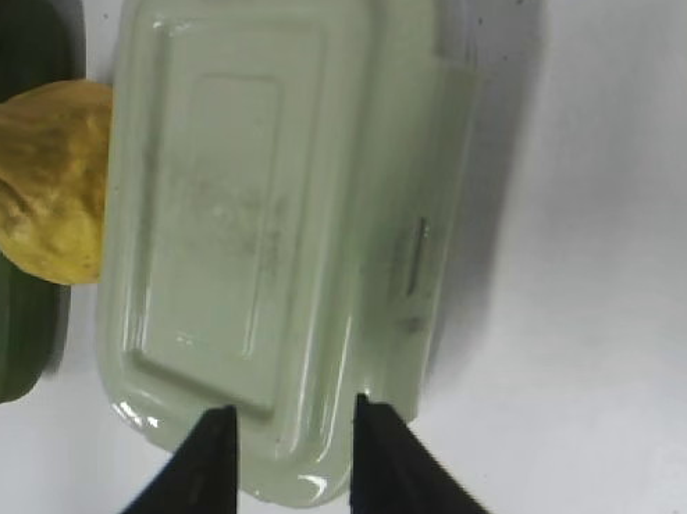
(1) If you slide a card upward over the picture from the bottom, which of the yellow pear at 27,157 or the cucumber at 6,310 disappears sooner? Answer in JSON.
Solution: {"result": "the cucumber"}
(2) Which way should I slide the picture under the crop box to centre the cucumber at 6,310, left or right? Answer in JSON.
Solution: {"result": "right"}
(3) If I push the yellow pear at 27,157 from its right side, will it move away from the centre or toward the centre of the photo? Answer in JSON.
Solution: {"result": "away from the centre"}
